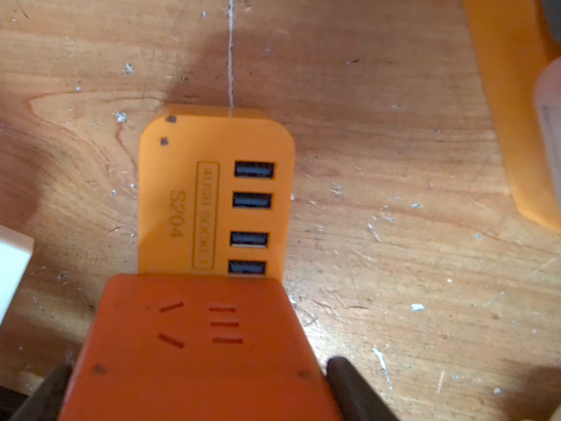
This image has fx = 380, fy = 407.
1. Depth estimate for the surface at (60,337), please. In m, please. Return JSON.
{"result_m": 0.171}
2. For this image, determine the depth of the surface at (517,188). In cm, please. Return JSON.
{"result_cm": 15.7}
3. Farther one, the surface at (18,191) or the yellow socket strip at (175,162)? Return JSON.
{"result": "surface at (18,191)"}
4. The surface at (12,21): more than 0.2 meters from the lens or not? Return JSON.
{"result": false}
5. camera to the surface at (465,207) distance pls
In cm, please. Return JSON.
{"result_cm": 16.2}
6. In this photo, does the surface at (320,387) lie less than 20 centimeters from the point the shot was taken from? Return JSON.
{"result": true}
